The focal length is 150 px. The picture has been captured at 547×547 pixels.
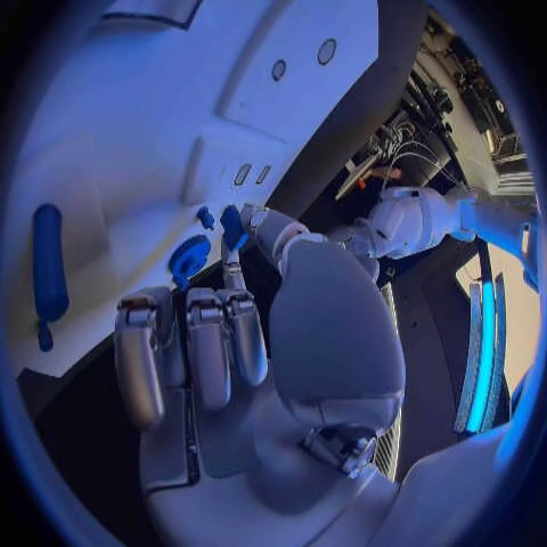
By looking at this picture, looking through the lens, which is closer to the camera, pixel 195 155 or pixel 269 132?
pixel 195 155

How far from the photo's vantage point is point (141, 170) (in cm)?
6.4

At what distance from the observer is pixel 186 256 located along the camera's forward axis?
0.558 ft

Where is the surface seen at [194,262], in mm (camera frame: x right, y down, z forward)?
(-96, -11, 182)

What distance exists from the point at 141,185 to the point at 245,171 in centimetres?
9.6

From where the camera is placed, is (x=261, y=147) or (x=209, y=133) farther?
(x=261, y=147)

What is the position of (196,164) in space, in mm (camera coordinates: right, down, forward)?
(-51, -62, 91)

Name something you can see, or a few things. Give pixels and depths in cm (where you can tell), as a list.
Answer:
- small blue peg [205,215]: 14.7 cm
- blue cylinder [46,268]
- white task board [148,127]
- blue gear [188,258]: 17.4 cm

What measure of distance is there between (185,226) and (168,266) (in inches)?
2.34

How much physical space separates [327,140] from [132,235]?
304 millimetres

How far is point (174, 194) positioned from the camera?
103 millimetres

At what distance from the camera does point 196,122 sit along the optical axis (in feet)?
0.232

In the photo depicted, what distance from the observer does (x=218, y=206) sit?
0.164m

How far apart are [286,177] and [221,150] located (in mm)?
167

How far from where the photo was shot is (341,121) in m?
0.195

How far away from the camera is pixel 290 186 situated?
11.37 inches

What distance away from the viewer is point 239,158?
0.119 meters

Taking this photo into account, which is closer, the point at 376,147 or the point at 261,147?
the point at 261,147
